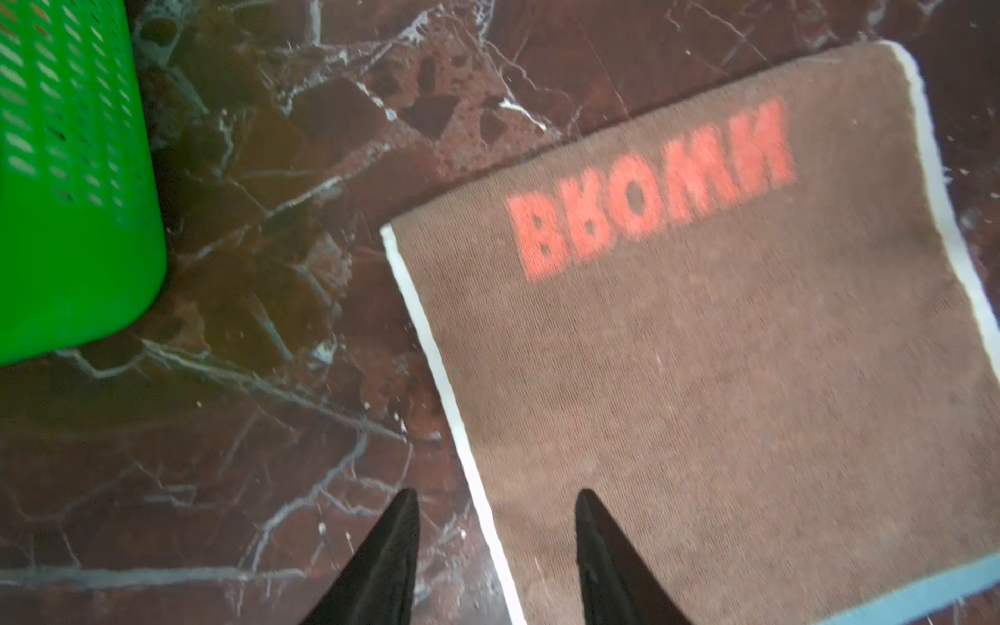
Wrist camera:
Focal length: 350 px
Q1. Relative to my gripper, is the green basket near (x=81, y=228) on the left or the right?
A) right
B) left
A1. B) left

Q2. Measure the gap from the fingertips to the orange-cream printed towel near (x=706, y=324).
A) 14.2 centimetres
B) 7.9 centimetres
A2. A) 14.2 centimetres

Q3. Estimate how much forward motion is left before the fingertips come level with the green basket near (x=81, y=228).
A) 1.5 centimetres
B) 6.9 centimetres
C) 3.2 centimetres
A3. B) 6.9 centimetres

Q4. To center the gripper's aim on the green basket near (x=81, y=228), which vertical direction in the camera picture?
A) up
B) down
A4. A) up

